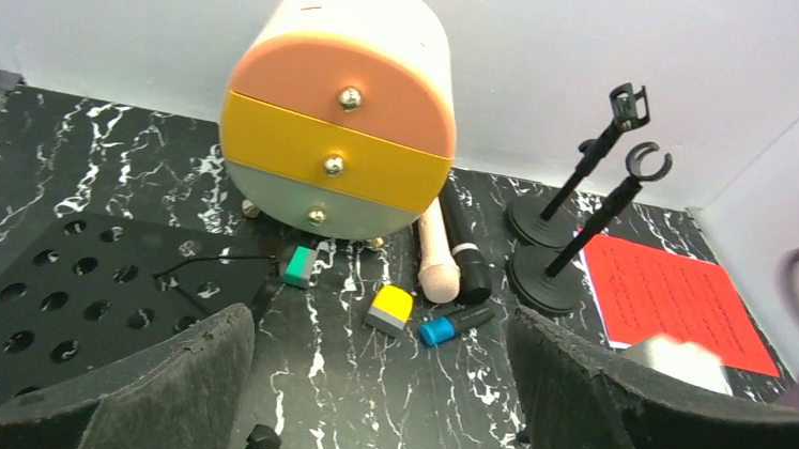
Please tell me the depth of the rack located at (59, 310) as seen from the camera.

Roughly 15.7 inches.

Please tell me the depth of the cream mic as seen from the camera.

Roughly 21.9 inches.

Please tell me the depth of the green block as seen from the camera.

Roughly 20.1 inches.

Please tell me the depth of the chest as seen from the camera.

Roughly 16.5 inches.

Give me the side offset to the chest, measured from the fingertips.

Looks like 1.7 inches left.

What lateral offset do the fingertips have to make up to be aligned with the rack?

Just about 11.2 inches left.

